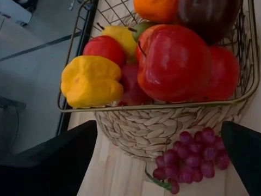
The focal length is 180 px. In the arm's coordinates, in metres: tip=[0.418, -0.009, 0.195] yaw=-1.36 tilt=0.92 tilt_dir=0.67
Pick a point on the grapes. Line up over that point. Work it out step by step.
Grapes: pixel (192, 160)
Spot straight below the gripper: (213, 157)
Offset right in the image ≈ -0.026 m
Offset up in the image ≈ -0.004 m
Image right, in the arm's axes = (cos(yaw), sin(yaw)) = (cos(-1.36), sin(-1.36)) = (0.209, -0.978)
Image up, in the arm's axes = (-sin(yaw), cos(yaw)) = (0.978, 0.209)
Move = offset right * image right + offset up * image up = -0.026 * (0.209, -0.978) + (-0.004) * (0.978, 0.209) = (-0.009, 0.025) m
Goal = tip + move = (0.418, -0.009) + (-0.009, 0.025) = (0.409, 0.016) m
Length of the move = sqrt((-0.009)^2 + 0.025^2) = 0.027 m
Lined up already (within 0.02 m)? 0.027 >= 0.02, so no
